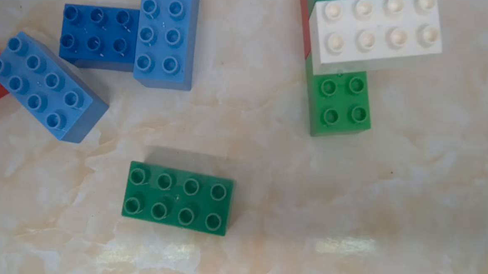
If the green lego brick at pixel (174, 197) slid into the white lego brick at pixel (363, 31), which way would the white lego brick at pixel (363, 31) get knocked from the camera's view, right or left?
Right.
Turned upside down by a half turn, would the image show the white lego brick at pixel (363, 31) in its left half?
Yes.
